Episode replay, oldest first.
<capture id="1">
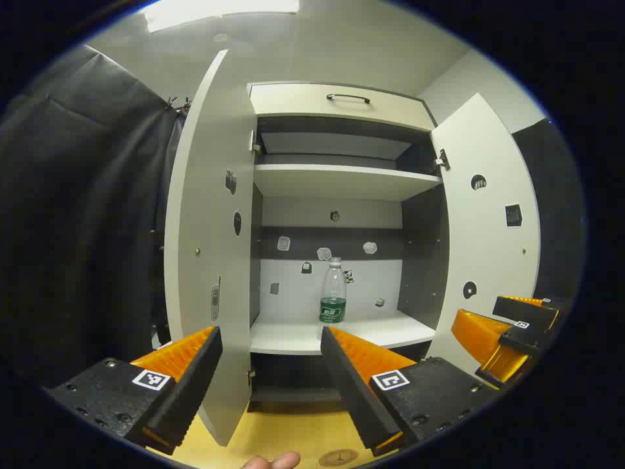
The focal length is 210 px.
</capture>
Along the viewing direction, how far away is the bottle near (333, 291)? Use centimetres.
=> 44.7
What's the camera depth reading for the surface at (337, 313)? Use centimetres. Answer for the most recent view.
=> 43.0
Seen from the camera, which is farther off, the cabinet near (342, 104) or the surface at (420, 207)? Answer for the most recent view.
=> surface at (420, 207)
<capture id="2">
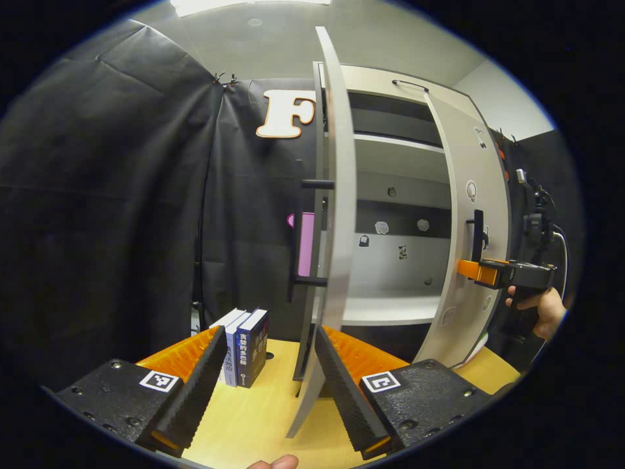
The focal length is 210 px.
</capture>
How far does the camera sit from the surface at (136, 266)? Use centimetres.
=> 42.2
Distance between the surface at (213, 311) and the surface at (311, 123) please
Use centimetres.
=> 91.0
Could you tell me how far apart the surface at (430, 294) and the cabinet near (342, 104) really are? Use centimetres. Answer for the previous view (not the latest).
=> 60.9
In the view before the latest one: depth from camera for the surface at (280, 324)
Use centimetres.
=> 53.7
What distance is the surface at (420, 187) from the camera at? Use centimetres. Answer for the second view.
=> 66.9
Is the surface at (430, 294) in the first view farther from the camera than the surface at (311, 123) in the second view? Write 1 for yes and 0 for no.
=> 0
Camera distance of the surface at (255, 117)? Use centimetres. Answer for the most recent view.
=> 69.6
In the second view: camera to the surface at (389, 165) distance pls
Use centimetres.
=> 57.1
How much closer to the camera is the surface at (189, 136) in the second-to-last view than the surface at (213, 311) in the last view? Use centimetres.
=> 53.1
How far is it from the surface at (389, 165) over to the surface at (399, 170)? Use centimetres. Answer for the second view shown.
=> 6.7
